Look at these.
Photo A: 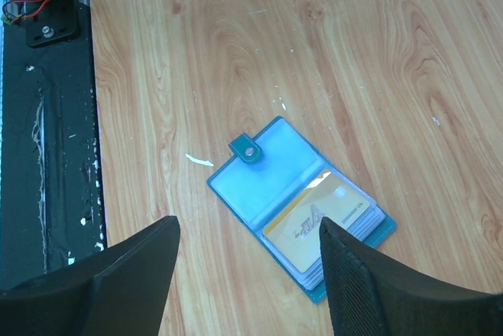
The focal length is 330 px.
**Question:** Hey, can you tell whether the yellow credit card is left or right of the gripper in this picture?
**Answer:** right

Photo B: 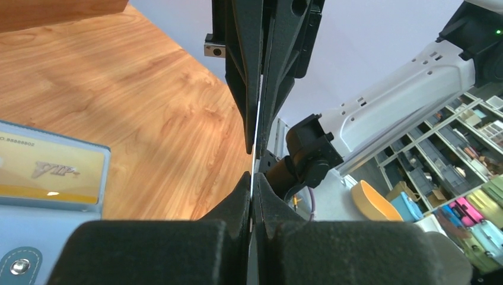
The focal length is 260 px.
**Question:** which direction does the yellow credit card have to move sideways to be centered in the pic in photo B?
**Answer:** right

